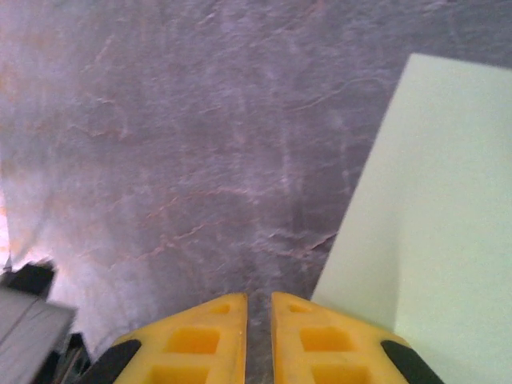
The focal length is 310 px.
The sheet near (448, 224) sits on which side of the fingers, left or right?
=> It's right for the sheet near (448, 224).
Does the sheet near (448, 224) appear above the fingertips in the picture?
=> Yes.
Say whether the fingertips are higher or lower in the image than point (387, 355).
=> In the image, the fingertips appear higher than point (387, 355).
